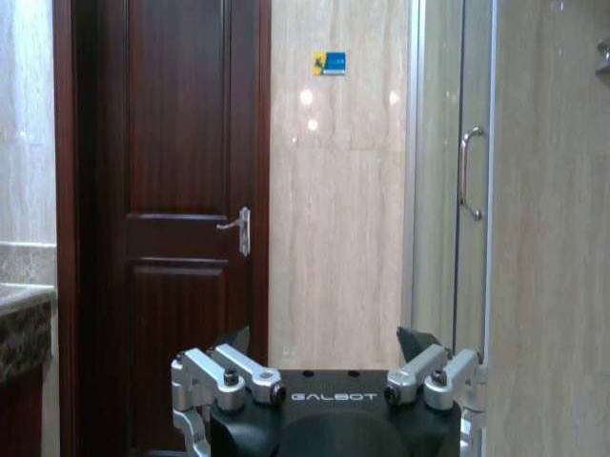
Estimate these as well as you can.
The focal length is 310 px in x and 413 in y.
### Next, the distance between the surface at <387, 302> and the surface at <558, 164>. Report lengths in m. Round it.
0.72

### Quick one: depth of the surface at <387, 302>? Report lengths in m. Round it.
1.16

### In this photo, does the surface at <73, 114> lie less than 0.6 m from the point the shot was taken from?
nope

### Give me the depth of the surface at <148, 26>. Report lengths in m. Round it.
1.25

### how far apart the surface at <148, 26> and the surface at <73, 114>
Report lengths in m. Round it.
0.39

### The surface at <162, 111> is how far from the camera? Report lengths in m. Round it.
1.26

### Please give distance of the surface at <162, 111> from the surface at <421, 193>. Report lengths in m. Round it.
1.06

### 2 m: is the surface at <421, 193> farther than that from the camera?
nope

